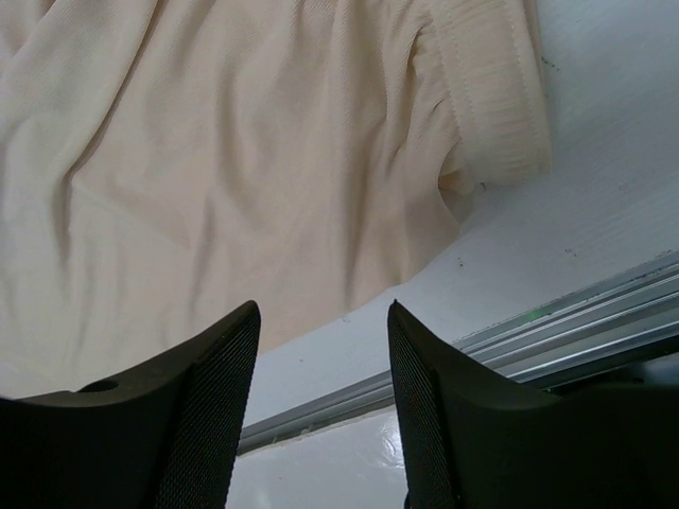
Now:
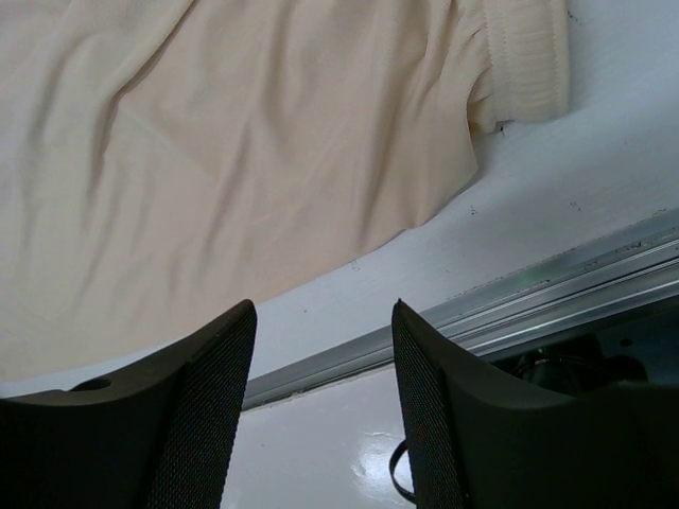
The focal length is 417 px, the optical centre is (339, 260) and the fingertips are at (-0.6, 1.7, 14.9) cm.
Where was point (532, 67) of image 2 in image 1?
[506, 136]
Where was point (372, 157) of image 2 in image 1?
[346, 220]
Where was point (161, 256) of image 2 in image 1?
[147, 319]
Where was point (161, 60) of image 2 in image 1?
[106, 136]
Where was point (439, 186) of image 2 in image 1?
[421, 242]
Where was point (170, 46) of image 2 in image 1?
[112, 121]
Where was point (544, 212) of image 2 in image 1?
[538, 260]
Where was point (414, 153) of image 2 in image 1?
[390, 211]
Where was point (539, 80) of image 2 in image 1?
[516, 147]
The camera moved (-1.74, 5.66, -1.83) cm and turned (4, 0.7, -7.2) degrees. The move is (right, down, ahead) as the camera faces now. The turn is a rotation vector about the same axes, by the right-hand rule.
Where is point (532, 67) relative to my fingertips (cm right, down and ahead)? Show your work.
In image 1: (506, 136)
Lens distortion: small
Without the rotation = (506, 136) rotated by (-4, -0.7, 7.2) degrees = (510, 188)
Shift in y = 188 - 67 = 121 px
Pixels from centre = 188 - 260 = -72 px
Depth = (focal length * move down - pixels from centre * move ahead) / shift = (417 * 5.66 - (-72) * (-1.83)) / 121 = (2360.22 - 131.76) / 121 = 2228.46 / 121 = 18.4 cm
Right of the camera ~ 8.6 cm
Down from the camera ~ -8.7 cm
Offset = (right, down, depth) - fingertips = (8.6, -8.7, 18.4) - (-0.6, 1.7, 14.9) = (9.2, -10.4, 3.5) cm
If I closed now, would that point be between the fingertips? no
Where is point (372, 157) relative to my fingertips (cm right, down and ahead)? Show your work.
In image 1: (346, 220)
Lens distortion: small
Without the rotation = (346, 220) rotated by (-4, -0.7, 7.2) degrees = (344, 250)
Shift in y = 250 - 157 = 93 px
Pixels from centre = 250 - 260 = -10 px
Depth = (focal length * move down - pixels from centre * move ahead) / shift = (417 * 5.66 - (-10) * (-1.83)) / 93 = (2360.22 - 18.3) / 93 = 2341.92 / 93 = 25.2 cm
Right of the camera = (x - centre x) * depth / focal length = (372 - 339) * 25.2 / 417 = 2.0 cm
Down from the camera = (y - centre y) * depth / focal length = (157 - 260) * 25.2 / 417 = -6.2 cm
Offset = (right, down, depth) - fingertips = (2.0, -6.2, 25.2) - (-0.6, 1.7, 14.9) = (2.6, -7.9, 10.3) cm
If I closed now, would that point be between the fingertips? no
